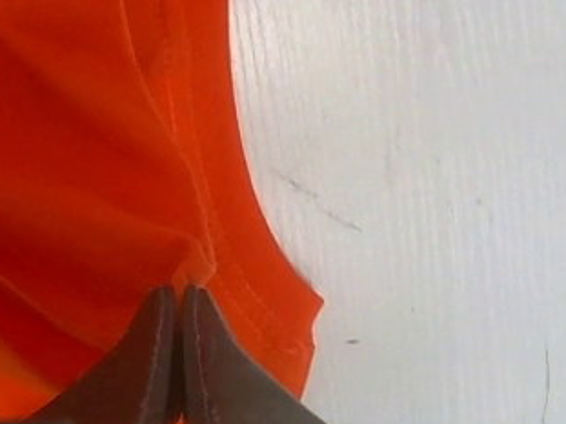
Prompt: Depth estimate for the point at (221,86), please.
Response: Around 25.1 cm.

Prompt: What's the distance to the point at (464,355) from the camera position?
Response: Around 31.8 cm.

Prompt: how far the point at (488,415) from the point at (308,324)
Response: Around 10.3 cm.

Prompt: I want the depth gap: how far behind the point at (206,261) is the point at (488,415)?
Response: Around 7.9 cm.

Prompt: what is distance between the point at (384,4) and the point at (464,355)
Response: Around 15.2 cm.

